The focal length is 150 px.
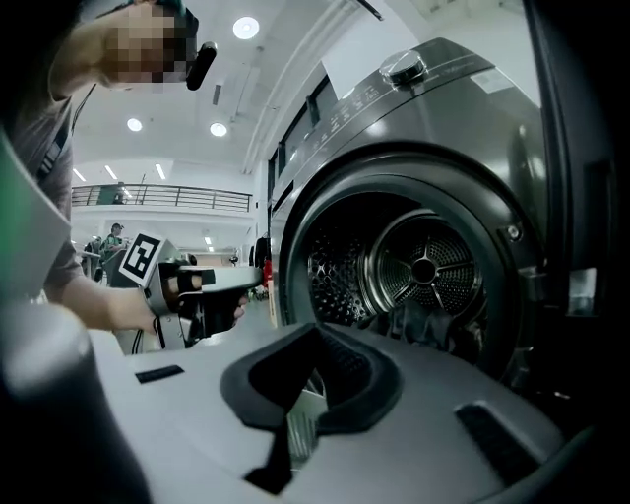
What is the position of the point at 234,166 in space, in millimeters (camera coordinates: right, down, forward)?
(-3074, -3268, 4976)

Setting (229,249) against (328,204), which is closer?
(328,204)

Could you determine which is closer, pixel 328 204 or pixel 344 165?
pixel 344 165

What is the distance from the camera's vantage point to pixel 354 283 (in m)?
0.654

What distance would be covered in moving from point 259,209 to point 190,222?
2323 millimetres

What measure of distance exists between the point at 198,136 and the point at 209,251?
13.408 ft

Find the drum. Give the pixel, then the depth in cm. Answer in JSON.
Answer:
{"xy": [448, 264], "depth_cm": 41.6}

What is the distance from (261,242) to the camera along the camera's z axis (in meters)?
3.220

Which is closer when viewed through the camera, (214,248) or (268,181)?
(268,181)

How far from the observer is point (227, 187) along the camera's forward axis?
4.768 meters

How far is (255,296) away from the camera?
10.538 feet

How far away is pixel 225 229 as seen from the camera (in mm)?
4815

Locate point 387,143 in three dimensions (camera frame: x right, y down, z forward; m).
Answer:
(0.087, -0.126, 0.142)

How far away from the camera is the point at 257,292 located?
3069mm

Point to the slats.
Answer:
(303,433)

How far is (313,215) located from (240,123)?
17.831 feet

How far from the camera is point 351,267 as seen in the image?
652 millimetres

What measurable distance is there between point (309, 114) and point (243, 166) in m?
3.515

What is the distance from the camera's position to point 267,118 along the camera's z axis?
3248 millimetres
